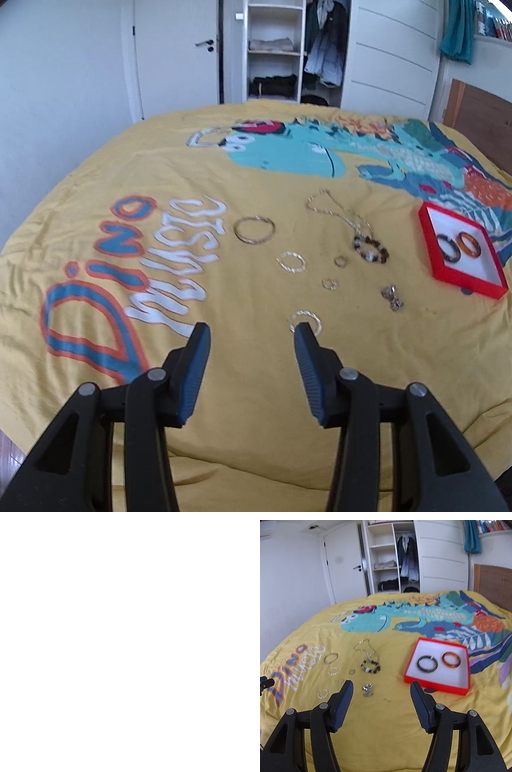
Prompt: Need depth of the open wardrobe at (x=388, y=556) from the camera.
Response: 1650 millimetres

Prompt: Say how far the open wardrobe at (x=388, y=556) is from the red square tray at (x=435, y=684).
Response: 2132 millimetres

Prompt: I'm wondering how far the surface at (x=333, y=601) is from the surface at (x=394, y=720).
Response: 2661 millimetres

